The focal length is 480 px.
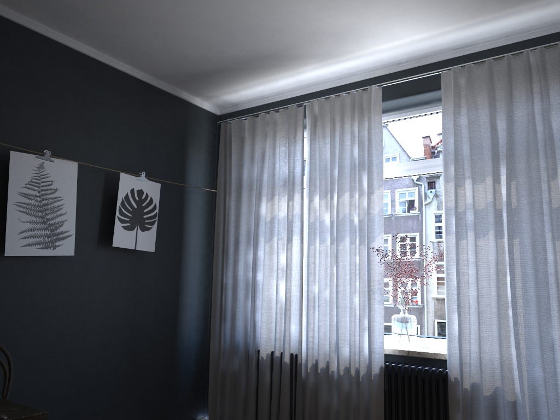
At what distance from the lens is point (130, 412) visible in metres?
3.76

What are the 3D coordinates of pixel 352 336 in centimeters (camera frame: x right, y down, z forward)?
(52, 85, 347)

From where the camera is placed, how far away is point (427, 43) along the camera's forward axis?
3464 millimetres

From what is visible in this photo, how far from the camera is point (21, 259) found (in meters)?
3.14

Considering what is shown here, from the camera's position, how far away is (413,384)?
3.24 m

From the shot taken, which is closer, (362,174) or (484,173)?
(484,173)

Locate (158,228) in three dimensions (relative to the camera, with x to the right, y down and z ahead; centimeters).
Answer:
(-103, 9, 411)

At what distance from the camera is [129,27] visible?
3.35m

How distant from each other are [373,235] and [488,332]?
983 mm

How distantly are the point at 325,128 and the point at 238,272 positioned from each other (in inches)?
56.6

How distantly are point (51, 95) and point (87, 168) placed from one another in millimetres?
553

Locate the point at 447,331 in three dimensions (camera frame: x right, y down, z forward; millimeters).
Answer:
(1088, 736, 3147)

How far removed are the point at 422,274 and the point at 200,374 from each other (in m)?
2.18

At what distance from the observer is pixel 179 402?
4.17 meters

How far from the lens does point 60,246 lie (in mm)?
3274

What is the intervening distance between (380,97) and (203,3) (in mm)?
1453

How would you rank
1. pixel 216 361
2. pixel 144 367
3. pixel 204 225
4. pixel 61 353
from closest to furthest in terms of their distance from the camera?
pixel 61 353
pixel 144 367
pixel 216 361
pixel 204 225

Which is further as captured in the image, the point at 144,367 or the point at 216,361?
the point at 216,361

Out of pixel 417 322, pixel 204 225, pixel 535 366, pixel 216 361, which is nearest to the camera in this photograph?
pixel 535 366

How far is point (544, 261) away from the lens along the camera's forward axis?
2.83 meters

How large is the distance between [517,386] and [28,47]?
380 cm

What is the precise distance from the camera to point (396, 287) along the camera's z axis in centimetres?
378

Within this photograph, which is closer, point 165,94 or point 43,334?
point 43,334
